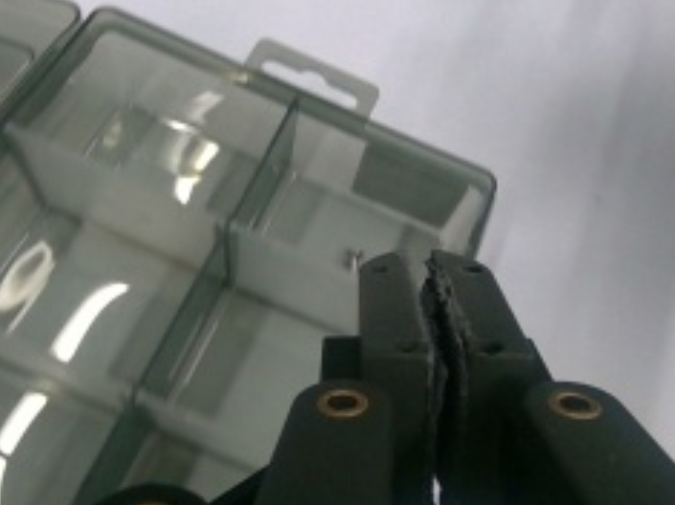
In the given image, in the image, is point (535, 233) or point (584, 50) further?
point (584, 50)

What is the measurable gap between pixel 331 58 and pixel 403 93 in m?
0.032

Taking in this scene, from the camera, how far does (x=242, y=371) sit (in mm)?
191

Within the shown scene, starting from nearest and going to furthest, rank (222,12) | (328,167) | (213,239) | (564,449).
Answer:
(564,449) → (213,239) → (328,167) → (222,12)

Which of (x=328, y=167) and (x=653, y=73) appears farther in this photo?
(x=653, y=73)

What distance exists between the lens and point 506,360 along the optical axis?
0.249 feet

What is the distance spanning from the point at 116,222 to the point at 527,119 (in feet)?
0.530

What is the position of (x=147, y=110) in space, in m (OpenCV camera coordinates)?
(-0.066, -0.050, 0.221)

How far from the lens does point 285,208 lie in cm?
21.6

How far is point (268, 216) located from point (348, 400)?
0.149 meters

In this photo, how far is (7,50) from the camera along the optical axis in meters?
0.211

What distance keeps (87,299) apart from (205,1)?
0.129m

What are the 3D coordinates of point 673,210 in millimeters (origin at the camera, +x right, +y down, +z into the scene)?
(135, -17, 243)

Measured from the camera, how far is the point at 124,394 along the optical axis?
182 mm

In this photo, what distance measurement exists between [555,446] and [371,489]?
0.020 meters

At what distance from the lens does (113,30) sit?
19.2 centimetres

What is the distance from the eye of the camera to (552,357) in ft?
0.688

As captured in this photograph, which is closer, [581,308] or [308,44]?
[581,308]

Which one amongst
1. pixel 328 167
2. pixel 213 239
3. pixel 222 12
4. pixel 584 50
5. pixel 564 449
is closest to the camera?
pixel 564 449

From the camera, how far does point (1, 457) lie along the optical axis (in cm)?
17.2

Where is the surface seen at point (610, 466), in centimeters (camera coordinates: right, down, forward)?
(2.6, 2.1, 5.9)

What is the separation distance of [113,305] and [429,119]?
0.441ft

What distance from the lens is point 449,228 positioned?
20.7 centimetres
